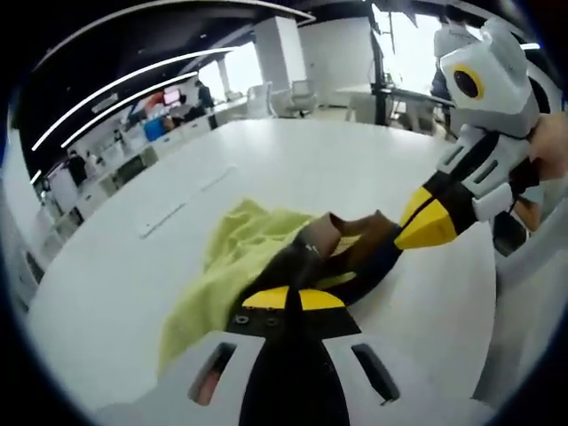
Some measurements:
Find the distance between the white table near [293, 160] and the camera. Round it. Tell me briefly.
Roughly 44 centimetres from the viewpoint.
I'm wondering how far pixel [415, 149] is from the white table near [293, 160]. Round it. Tell me briefly.
About 33 centimetres, straight-line.
What distance separates pixel [183, 160] from pixel [317, 85]? Round it. Tell me briefly.
Roughly 510 centimetres.
Give an estimate of the distance between pixel [139, 233] and pixel [194, 214]. Round it. Tell me briefly.
I get 16 centimetres.
How far does pixel [147, 100] lie from the point of view of this shot? Round it. Tell me briefly.
Pixel [147, 100] sits about 503 centimetres away.
Camera distance of pixel [205, 123]? Round it. Tell me briefly.
Pixel [205, 123] sits about 207 centimetres away.
What's the distance to pixel [194, 214] from the camera position? Round it. Tell me briefly.
33 centimetres.
